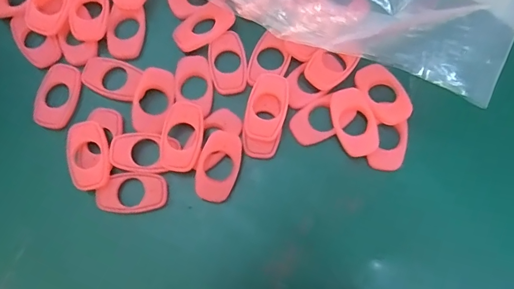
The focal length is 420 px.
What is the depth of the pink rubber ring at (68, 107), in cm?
20.7
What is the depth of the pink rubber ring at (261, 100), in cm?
19.8
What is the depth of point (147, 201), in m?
0.193
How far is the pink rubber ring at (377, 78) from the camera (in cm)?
19.7
